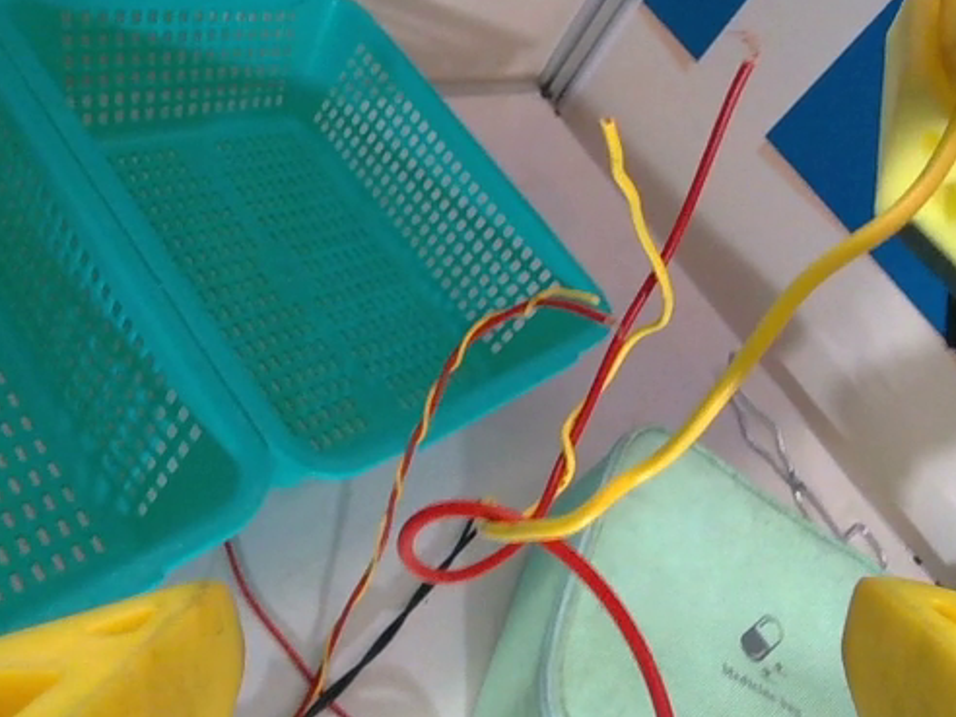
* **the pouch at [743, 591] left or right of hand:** right
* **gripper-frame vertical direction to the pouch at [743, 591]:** down
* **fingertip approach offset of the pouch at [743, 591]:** 11 in
